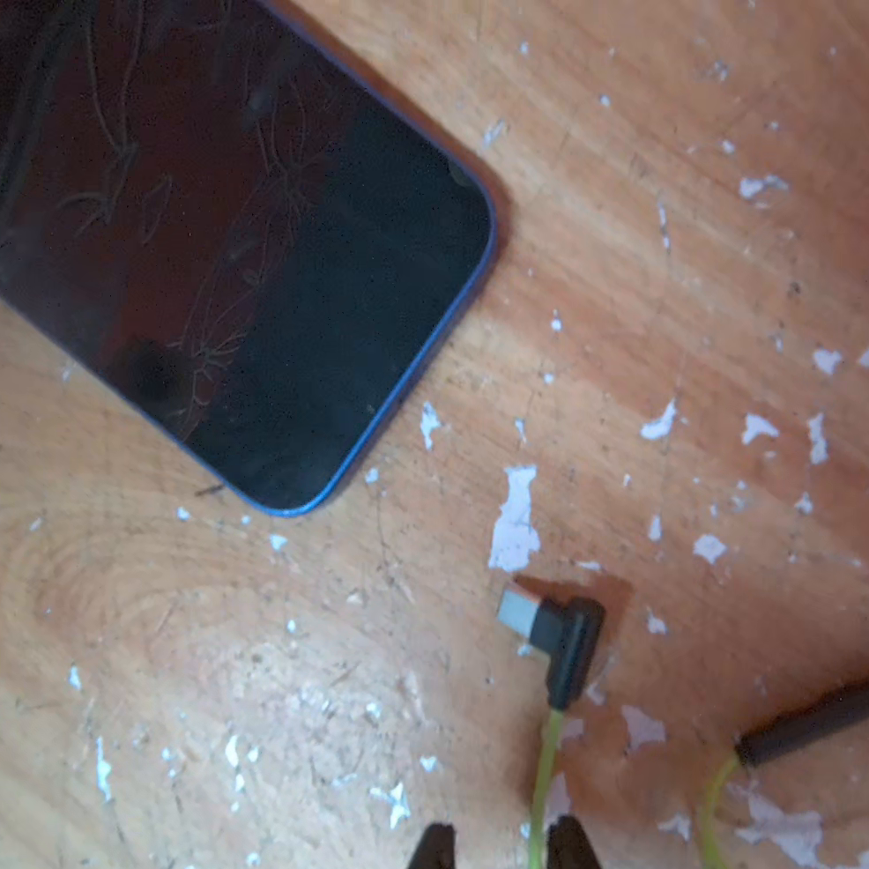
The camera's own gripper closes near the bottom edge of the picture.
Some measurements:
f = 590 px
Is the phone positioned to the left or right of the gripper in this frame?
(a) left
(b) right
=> (a) left
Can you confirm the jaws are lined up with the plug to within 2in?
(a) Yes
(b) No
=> (a) Yes
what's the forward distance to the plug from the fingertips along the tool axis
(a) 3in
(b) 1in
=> (b) 1in
